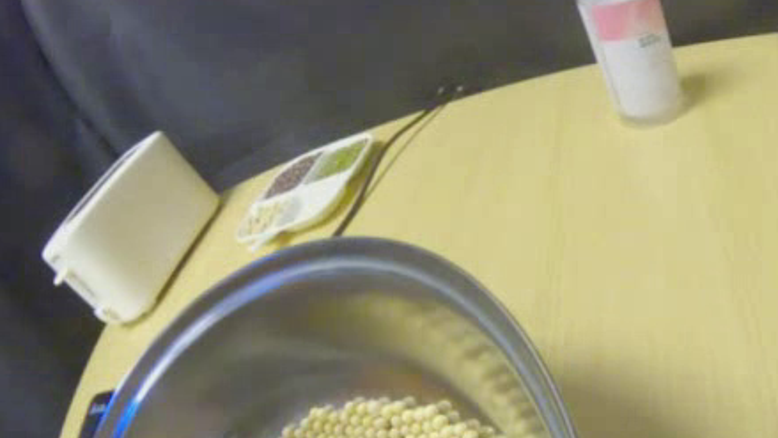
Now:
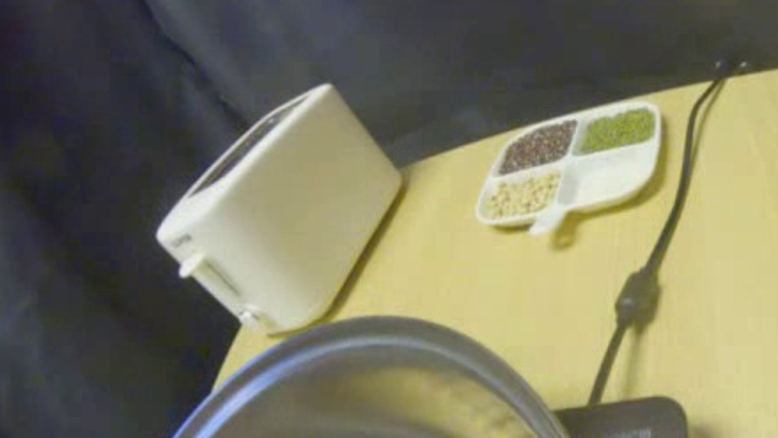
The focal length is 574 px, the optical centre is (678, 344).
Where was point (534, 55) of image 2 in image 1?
[307, 95]
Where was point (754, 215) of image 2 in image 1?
[380, 229]
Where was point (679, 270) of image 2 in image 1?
hidden
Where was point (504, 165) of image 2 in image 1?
[268, 192]
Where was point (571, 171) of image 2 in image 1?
[298, 197]
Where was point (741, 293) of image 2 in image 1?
hidden
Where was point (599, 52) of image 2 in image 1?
[353, 88]
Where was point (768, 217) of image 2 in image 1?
[386, 231]
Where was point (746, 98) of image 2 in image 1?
[445, 121]
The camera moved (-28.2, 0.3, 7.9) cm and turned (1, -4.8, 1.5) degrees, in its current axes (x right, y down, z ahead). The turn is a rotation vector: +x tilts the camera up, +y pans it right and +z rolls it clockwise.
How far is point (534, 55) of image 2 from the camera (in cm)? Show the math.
Match in image 1: (307, 95)
Lens distortion: too large to triangulate
Estimated depth ~ 51.4 cm
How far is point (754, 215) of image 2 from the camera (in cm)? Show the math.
Match in image 1: (380, 229)
Lens distortion: too large to triangulate
Estimated depth ~ 39.4 cm
